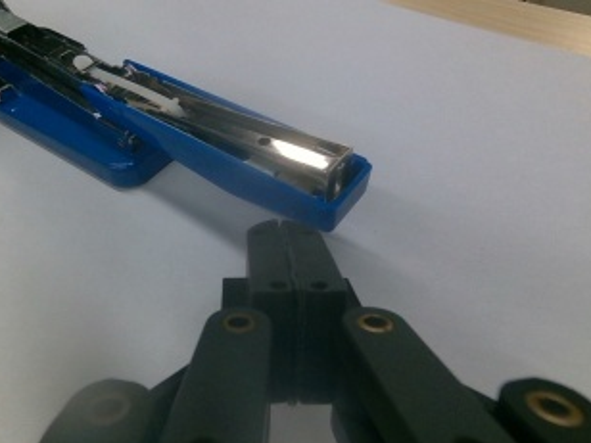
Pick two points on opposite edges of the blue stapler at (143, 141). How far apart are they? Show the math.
Actual span ≈ 4.7 cm
Endpoints: (124, 187), (170, 78)
Span in pixels = √((170 - 124)² + (187 - 78)²) = 118 px
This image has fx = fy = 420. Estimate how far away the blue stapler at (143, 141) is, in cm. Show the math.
Depth = focal length · actual span / span in pixels = 420 · 4.7 / 118 = 16.7 cm
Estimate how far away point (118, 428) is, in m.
0.050
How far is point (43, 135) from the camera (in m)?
0.184
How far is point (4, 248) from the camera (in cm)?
15.4
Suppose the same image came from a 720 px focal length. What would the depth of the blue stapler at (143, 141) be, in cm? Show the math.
Depth = focal length · actual span / span in pixels = 720 · 4.7 / 118 = 28.7 cm
